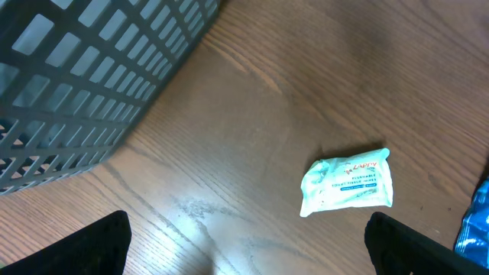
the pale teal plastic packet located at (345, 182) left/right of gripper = right
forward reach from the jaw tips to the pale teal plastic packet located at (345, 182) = 8 inches
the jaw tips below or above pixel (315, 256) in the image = above
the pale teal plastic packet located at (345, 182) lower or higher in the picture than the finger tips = higher
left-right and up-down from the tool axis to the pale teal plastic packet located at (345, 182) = 5 inches to the right / 5 inches down
